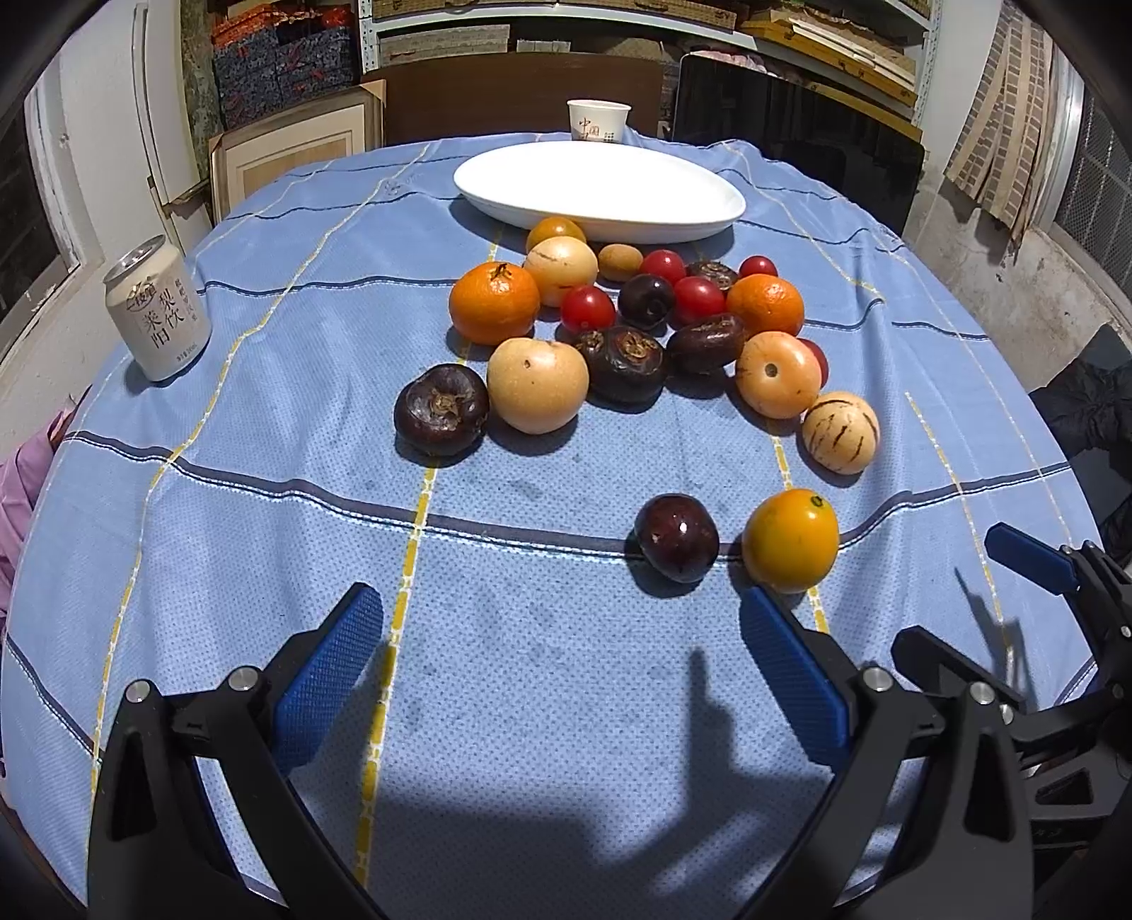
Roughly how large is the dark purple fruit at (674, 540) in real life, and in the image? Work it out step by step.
True span ≈ 2.6 cm
Endpoints: (651, 564), (705, 509)
Span in pixels = sqrt((705 - 651)^2 + (564 - 509)^2) = 77 px
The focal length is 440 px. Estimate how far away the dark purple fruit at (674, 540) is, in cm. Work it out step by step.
Distance = focal length * true span / span in pixels = 440 * 2.6 / 77 = 14.9 cm
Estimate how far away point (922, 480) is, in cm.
18.1
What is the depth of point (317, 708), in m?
0.068
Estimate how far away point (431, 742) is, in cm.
11.3
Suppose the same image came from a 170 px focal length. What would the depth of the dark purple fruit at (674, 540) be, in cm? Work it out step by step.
Distance = focal length * true span / span in pixels = 170 * 2.6 / 77 = 5.7 cm
